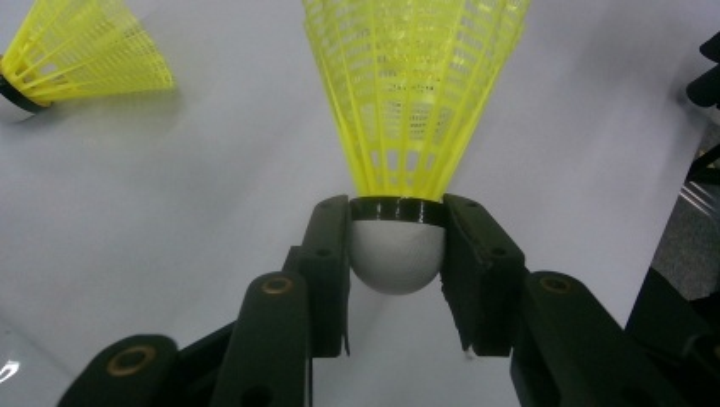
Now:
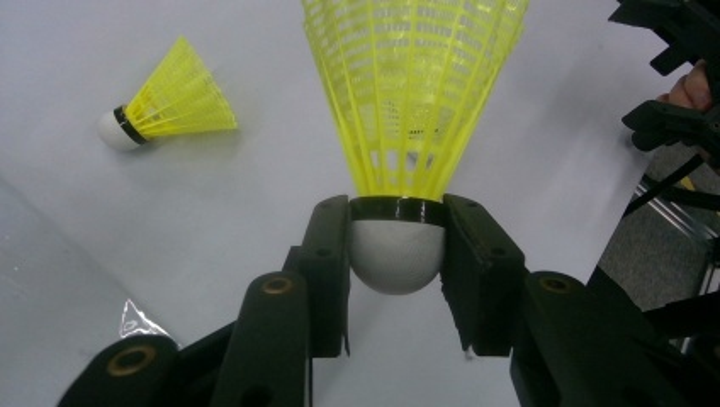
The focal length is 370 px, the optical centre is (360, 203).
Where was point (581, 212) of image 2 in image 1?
[629, 187]
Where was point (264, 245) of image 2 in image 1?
[214, 244]
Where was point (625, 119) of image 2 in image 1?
[709, 49]
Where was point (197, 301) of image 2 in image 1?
[118, 327]
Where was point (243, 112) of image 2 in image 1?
[185, 70]
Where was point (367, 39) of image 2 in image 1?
moved
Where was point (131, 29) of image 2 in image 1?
out of view
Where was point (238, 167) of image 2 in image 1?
[178, 140]
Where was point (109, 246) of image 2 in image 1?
out of view
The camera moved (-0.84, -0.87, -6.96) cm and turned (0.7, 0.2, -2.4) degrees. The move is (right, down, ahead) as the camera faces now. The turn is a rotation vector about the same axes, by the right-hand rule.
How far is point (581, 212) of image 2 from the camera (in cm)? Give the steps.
In image 1: (629, 187)
Lens distortion: small
Without the rotation = (629, 187) rotated by (-0.7, -0.2, 2.4) degrees = (627, 203)
Shift in x = 627 - 581 = 46 px
Pixels from centre = 627 - 360 = 267 px
Depth = (focal length * move right - pixels from centre * move ahead) / shift = (370 * (-0.84) - 267 * (-6.96)) / 46 = (-310.8 - (-1858.32)) / 46 = 1547.52 / 46 = 33.6 cm
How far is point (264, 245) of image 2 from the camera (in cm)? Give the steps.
In image 1: (214, 244)
Lens distortion: small
Without the rotation = (214, 244) rotated by (-0.7, -0.2, 2.4) degrees = (211, 242)
Shift in x = 211 - 264 = -53 px
Pixels from centre = 211 - 360 = -149 px
Depth = (focal length * move right - pixels from centre * move ahead) / shift = (370 * (-0.84) - (-149) * (-6.96)) / (-53) = (-310.8 - 1037.04) / (-53) = -1347.84 / (-53) = 25.4 cm
